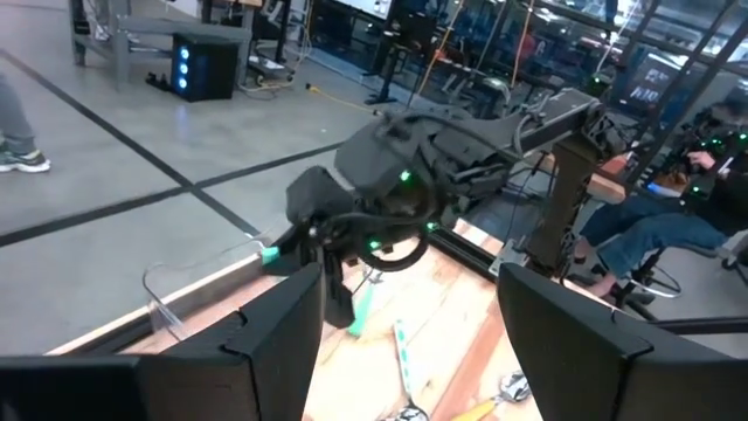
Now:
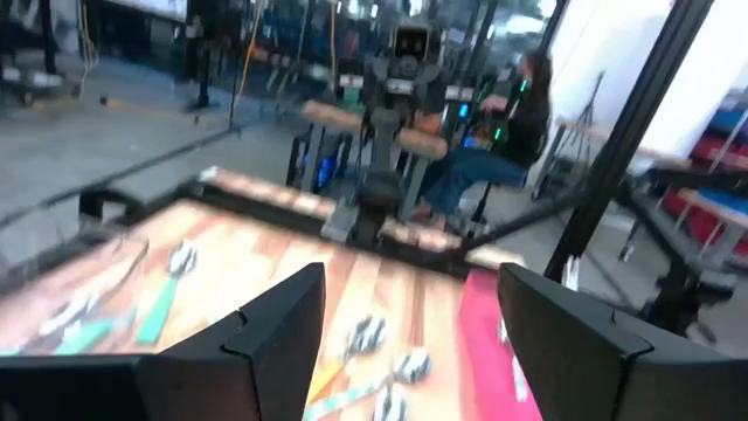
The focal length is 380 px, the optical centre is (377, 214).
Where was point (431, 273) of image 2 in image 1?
hidden
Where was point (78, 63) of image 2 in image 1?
[296, 52]
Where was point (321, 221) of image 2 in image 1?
[488, 259]
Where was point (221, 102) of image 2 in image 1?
[399, 98]
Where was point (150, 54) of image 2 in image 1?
[349, 48]
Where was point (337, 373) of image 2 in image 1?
[487, 413]
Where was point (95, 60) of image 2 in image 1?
[308, 50]
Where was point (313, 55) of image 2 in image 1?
[495, 63]
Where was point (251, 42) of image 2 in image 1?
[440, 47]
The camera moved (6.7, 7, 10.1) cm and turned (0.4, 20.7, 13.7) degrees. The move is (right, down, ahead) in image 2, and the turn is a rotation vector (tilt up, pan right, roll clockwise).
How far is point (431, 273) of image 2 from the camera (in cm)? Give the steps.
Same point in image 1: hidden, so can't triangulate
Depth by eye ≈ 72.1 cm
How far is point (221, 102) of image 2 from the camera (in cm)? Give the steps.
Same point in image 1: (399, 98)
Lens distortion: small
Without the rotation = (399, 98) rotated by (-0.4, -20.7, -13.7) degrees = (229, 109)
Disparity in x = 229 − 221 = 8 px, too small to triangulate
Depth by eye ≈ 461.9 cm
